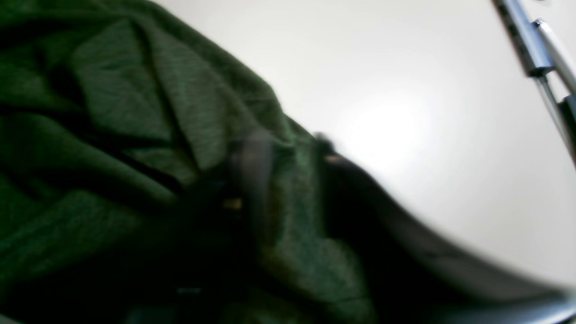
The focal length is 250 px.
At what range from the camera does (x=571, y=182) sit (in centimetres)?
19.3

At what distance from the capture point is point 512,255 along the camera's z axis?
0.565 ft

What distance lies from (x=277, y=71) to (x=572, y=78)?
0.27 metres

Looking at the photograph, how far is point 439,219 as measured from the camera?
0.562 feet

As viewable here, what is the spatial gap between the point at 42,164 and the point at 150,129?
0.05 m

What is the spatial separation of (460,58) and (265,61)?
0.17m

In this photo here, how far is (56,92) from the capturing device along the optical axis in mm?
130

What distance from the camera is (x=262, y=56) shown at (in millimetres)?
181

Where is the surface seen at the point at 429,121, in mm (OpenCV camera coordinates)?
(109, -32, 190)

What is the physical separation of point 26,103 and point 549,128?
0.36 meters

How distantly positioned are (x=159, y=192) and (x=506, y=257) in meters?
0.23

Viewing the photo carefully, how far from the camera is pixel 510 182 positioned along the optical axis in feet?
0.61

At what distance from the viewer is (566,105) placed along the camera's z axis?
21.0 centimetres

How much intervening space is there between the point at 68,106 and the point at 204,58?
7.5 cm

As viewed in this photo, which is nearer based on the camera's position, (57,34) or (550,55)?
(57,34)

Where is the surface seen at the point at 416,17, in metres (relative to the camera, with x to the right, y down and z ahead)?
(0.110, -0.125, 0.212)

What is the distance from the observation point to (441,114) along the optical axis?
7.59 inches

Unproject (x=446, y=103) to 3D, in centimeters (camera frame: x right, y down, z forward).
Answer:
(12.5, -4.7, 19.6)

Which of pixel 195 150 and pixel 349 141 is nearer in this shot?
pixel 195 150

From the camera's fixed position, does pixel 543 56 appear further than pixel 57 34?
Yes

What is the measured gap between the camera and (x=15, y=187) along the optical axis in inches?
4.66
